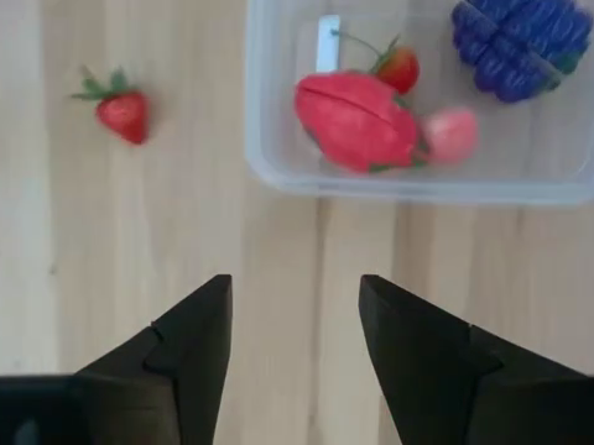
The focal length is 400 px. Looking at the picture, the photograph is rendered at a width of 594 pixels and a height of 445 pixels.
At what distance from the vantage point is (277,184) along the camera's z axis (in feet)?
0.664

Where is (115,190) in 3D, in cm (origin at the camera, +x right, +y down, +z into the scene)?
(-12.3, -2.1, 26.2)

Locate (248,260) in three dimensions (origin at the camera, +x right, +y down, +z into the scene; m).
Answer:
(-0.032, 0.025, 0.260)

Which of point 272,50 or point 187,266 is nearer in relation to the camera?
point 272,50

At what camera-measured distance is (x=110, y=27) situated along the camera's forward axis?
0.813 feet

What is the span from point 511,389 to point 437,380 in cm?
1.8

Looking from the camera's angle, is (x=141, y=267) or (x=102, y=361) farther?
(x=141, y=267)

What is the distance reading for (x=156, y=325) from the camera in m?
0.073

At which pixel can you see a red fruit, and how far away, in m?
[355, 119], 0.199 m

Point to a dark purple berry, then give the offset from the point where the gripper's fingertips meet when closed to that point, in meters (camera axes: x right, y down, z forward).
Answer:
[521,45], offset (0.100, -0.100, 0.080)

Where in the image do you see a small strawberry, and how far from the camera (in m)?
(397, 68), 0.215 m

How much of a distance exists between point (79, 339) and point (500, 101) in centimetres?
31.7

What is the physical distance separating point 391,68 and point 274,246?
0.405 ft

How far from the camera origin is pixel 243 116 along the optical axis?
0.248m

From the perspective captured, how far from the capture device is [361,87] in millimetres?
200

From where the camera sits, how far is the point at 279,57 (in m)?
0.242

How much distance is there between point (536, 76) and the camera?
0.632 ft

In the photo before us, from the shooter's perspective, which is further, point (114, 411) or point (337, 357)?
point (337, 357)

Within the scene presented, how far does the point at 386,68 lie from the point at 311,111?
0.048 meters

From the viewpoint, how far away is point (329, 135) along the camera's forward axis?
20.4 cm
